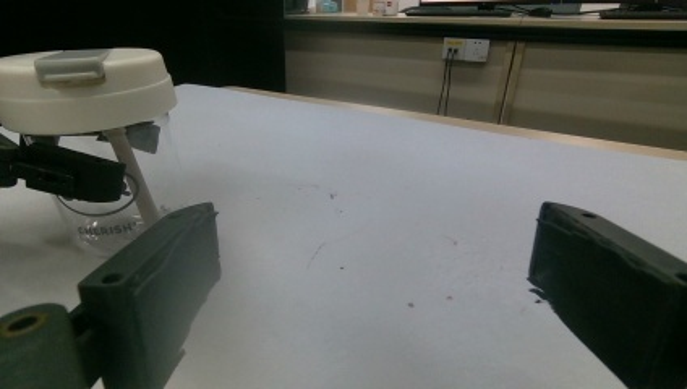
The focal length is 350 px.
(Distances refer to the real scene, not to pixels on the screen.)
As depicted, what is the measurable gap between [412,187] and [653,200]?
18.9cm

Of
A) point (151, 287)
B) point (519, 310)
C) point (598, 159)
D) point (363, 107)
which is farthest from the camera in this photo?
point (363, 107)

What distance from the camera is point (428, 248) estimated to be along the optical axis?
0.225 meters

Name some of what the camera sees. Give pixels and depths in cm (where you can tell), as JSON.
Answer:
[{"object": "clear cup", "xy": [109, 208]}, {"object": "wall socket", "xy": [465, 51], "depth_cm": 138.4}]

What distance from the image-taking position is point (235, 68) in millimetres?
1255

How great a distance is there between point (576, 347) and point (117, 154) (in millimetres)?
241

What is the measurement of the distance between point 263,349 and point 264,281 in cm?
4.6

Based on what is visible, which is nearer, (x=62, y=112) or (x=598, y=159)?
(x=62, y=112)

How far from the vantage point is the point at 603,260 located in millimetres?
68

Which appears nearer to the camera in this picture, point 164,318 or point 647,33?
point 164,318

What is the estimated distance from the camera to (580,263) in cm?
7.3

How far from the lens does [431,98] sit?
1.536m

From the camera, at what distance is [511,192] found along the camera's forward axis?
0.943 feet

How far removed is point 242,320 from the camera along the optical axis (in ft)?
0.583

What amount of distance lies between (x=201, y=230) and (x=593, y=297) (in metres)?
0.085

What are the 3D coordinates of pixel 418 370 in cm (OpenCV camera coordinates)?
(3.3, 7.7, 15.2)

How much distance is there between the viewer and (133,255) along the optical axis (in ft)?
0.221

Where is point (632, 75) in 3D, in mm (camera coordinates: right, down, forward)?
(1000, -410, 1207)
